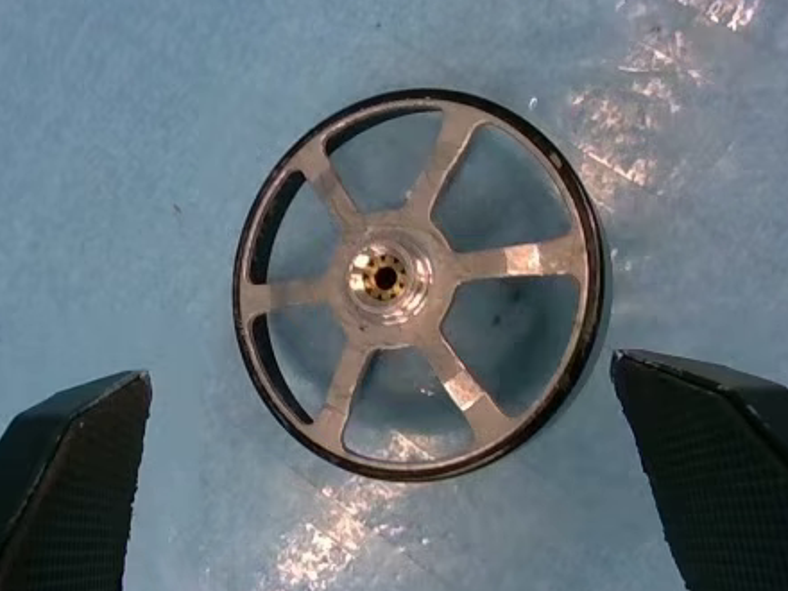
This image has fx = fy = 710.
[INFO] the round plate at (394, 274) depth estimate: 15.1 centimetres
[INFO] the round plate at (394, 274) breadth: 8.2 centimetres
